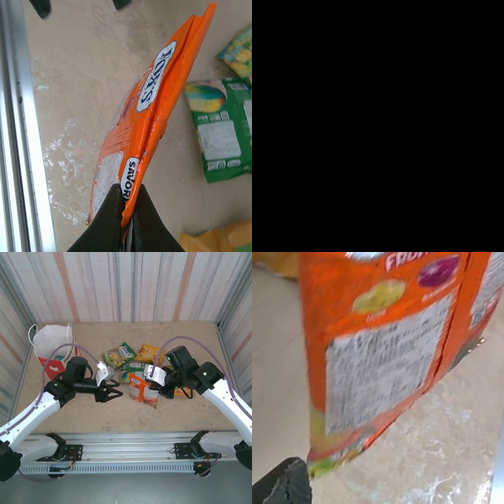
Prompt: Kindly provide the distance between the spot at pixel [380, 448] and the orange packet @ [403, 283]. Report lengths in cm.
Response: 23.4

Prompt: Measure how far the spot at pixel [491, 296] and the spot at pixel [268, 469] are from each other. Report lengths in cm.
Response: 20.8

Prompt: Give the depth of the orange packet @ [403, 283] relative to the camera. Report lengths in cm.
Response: 12.6

